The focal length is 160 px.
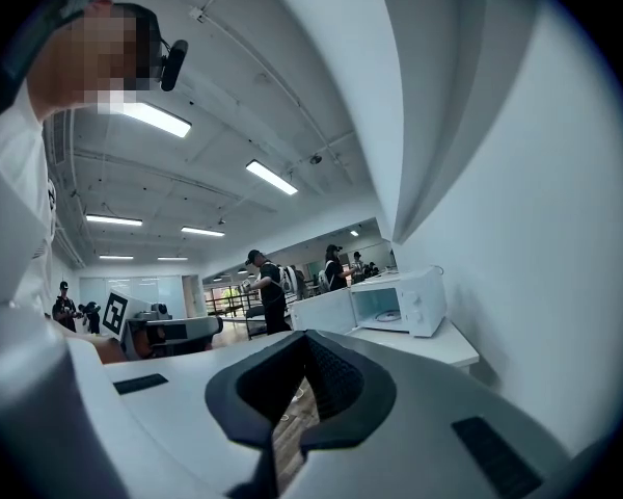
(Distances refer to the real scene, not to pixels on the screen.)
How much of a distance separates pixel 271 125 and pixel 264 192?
1.869 m

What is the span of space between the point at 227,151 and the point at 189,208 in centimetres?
225.2

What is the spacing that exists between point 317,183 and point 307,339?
3876 mm

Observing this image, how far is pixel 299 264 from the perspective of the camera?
475.5 cm

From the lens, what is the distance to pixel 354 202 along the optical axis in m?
3.679

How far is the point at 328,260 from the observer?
256.3 cm

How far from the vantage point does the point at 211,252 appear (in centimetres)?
493.4

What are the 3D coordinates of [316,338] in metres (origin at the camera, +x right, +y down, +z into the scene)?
(0.003, 0.058, 0.094)

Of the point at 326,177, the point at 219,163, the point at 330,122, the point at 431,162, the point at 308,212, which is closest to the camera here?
the point at 431,162

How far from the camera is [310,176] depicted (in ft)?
10.861

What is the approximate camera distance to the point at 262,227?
4.645 meters

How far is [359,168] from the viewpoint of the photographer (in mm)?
3122

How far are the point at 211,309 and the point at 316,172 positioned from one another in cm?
522.6

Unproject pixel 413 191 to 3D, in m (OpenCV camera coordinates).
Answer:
(0.637, -0.362, 0.858)

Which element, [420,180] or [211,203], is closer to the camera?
[420,180]

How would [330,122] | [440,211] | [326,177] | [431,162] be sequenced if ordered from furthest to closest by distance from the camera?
1. [326,177]
2. [330,122]
3. [440,211]
4. [431,162]

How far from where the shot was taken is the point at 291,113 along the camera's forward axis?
1775 mm

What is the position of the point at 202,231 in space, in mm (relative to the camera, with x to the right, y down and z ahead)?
(-2843, -495, 3631)

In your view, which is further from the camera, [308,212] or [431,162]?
[308,212]

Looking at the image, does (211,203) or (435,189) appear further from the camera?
(211,203)

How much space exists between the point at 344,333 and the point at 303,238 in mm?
3468

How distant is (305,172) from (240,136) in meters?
1.478

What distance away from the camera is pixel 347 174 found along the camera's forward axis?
10.659 feet
